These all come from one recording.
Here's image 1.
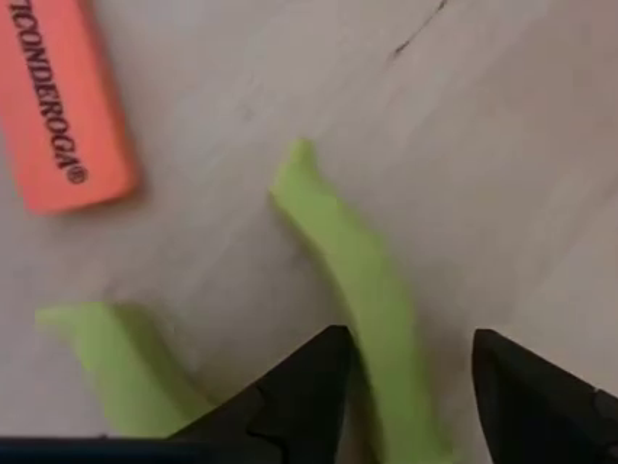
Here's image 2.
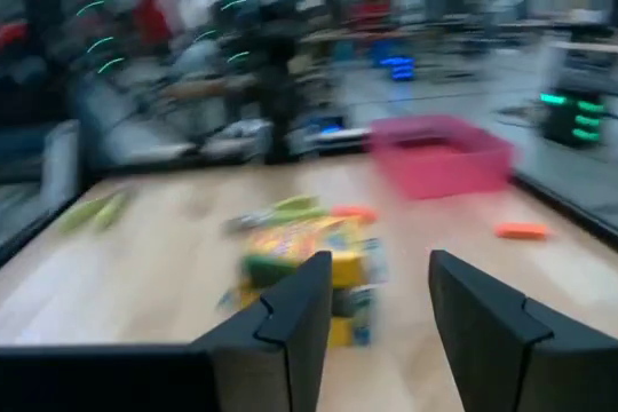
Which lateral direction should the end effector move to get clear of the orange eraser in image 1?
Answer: right
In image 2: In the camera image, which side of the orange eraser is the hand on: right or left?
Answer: left
